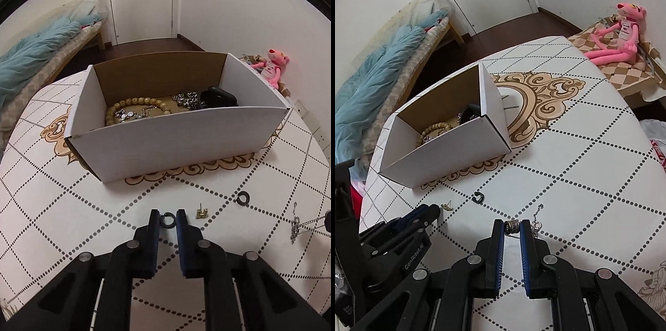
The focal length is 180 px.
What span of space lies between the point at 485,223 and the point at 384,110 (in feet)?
2.29

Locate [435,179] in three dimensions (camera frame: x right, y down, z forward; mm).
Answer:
(-96, 19, 251)

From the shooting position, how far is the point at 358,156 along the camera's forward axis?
45.2 cm

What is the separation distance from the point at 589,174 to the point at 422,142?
0.28m

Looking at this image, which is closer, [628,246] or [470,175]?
[628,246]

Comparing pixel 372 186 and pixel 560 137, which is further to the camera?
pixel 372 186

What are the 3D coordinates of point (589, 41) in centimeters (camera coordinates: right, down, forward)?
(38.4, -57.4, 58.5)

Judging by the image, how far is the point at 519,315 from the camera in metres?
0.13

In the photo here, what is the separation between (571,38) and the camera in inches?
24.96

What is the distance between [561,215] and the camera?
0.16 metres

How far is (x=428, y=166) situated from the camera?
0.715ft

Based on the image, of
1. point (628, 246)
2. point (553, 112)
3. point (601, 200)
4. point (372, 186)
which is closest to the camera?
point (628, 246)

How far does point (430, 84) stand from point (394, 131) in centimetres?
158.5

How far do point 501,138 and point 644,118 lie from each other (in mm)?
689

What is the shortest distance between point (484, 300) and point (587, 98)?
0.914ft

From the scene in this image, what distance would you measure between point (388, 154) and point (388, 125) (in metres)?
0.29

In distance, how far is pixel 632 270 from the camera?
107 mm

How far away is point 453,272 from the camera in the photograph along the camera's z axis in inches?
2.45

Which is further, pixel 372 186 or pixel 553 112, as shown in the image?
pixel 372 186

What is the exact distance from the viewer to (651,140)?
394 mm

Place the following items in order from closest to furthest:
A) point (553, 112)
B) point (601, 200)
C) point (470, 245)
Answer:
point (601, 200)
point (470, 245)
point (553, 112)

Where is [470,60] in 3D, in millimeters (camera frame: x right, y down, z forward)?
(-288, -989, 1454)

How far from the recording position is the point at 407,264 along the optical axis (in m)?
0.11
